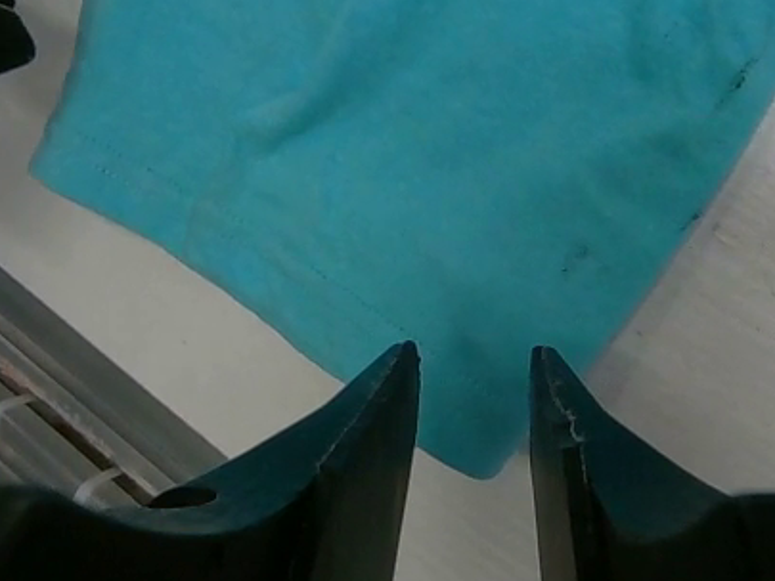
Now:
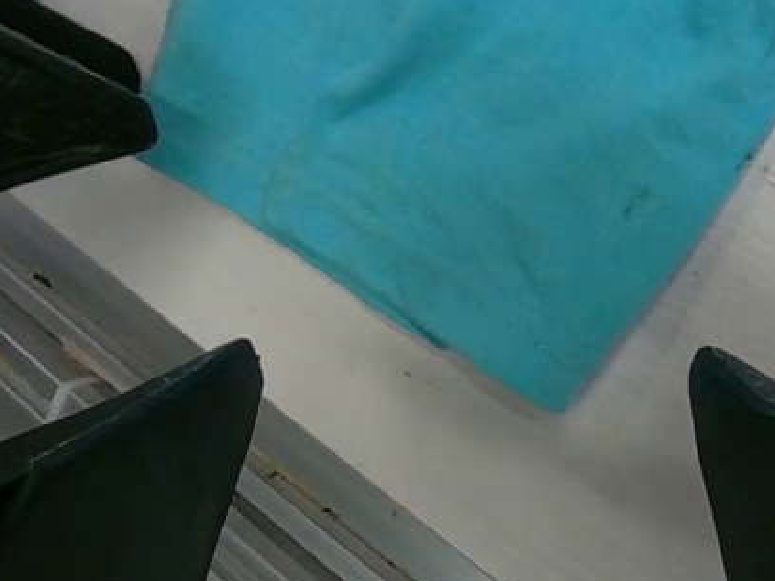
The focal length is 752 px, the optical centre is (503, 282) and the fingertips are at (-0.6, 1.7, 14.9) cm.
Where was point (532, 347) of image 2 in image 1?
[460, 413]
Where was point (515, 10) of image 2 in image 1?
[448, 41]
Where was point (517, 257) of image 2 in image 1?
[449, 315]
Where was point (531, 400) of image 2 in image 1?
[459, 468]
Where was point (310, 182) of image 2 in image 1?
[234, 219]
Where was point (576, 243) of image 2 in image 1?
[511, 303]
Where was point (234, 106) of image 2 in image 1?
[153, 130]
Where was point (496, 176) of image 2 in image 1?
[429, 224]
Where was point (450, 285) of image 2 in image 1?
[378, 341]
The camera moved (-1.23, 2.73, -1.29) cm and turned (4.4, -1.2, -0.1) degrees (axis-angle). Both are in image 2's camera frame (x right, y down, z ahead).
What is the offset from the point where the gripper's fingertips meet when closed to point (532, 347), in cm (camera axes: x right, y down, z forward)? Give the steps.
In image 1: (460, 413)
Lens distortion: small
Without the rotation = (460, 413) rotated by (-4.4, 1.2, 0.1) degrees = (475, 473)
Disparity in y = 473 - 347 = 126 px
Pixels from centre = 473 - 282 = 191 px
Depth = (focal length * move down - pixels from centre * move ahead) / disparity = (752 * 2.73 - 191 * (-1.29)) / 126 = (2052.96 - (-246.39)) / 126 = 2299.35 / 126 = 18.2 cm
Right of the camera = (x - centre x) * depth / focal length = (532 - 503) * 18.2 / 752 = 0.7 cm
Down from the camera = (y - centre y) * depth / focal length = (347 - 282) * 18.2 / 752 = 1.6 cm
From the fingertips = (right, down, depth) - fingertips = (0.7, 1.6, 18.2) - (-0.6, 1.7, 14.9) = (1.3, -0.1, 3.3) cm
Would closing now pinch that exact spot? no
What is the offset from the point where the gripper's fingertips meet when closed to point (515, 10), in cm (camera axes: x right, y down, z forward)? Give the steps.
In image 1: (448, 41)
Lens distortion: small
Without the rotation = (448, 41) rotated by (-4.4, 1.2, 0.1) degrees = (465, 103)
Disparity in y = 103 - 10 = 93 px
Pixels from centre = 103 - 282 = -179 px
Depth = (focal length * move down - pixels from centre * move ahead) / disparity = (752 * 2.73 - (-179) * (-1.29)) / 93 = (2052.96 - 230.91) / 93 = 1822.05 / 93 = 19.6 cm
Right of the camera = (x - centre x) * depth / focal length = (515 - 503) * 19.6 / 752 = 0.3 cm
Down from the camera = (y - centre y) * depth / focal length = (10 - 282) * 19.6 / 752 = -7.1 cm
From the fingertips = (right, down, depth) - fingertips = (0.3, -7.1, 19.6) - (-0.6, 1.7, 14.9) = (0.9, -8.8, 4.7) cm
Would closing now pinch that exact spot? no
